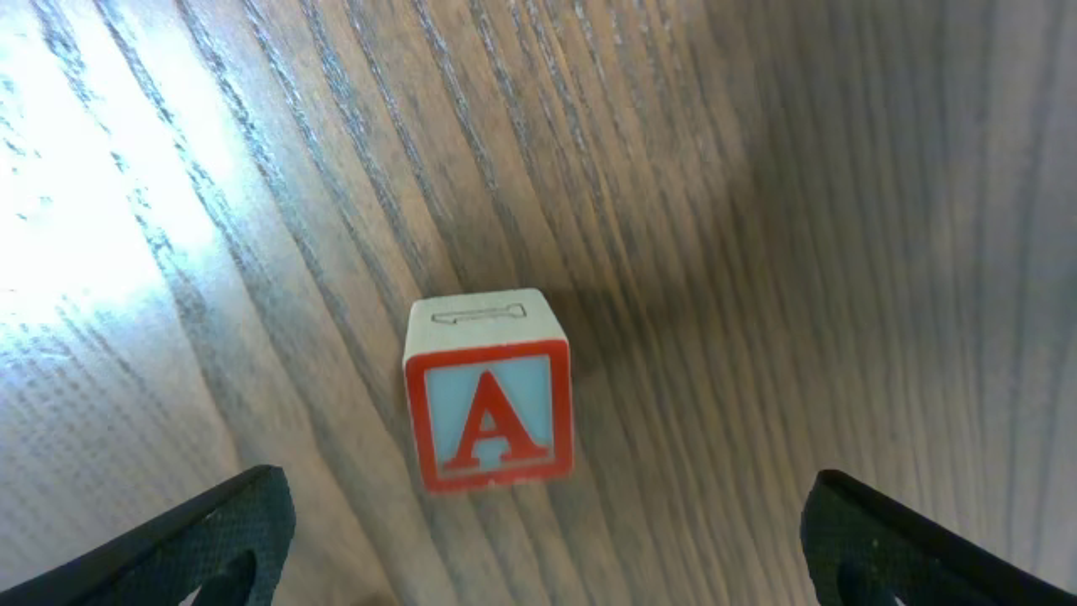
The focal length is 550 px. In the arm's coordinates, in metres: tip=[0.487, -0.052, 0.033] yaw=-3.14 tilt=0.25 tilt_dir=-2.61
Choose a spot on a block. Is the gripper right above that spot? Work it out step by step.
Block: at (488, 376)
Where the gripper would land: (525, 460)
Gap right in the image ≈ -0.007 m
Gap up in the image ≈ 0.018 m
Image right, in the arm's axes = (cos(yaw), sin(yaw)) = (cos(-3.14), sin(-3.14)) = (-1.000, -0.002)
Image up, in the arm's axes = (-sin(yaw), cos(yaw)) = (0.002, -1.000)
Move = gap right · image right + gap up · image up = -0.007 · (-1.000, -0.002) + 0.018 · (0.002, -1.000) = (0.007, -0.018) m
New position = tip + move = (0.487, -0.052) + (0.007, -0.018) = (0.494, -0.070) m
Distance to move = √(0.007² + (-0.018)²) = 0.019 m
Lined up (within 0.02 m)? 0.019 < 0.02, so yes
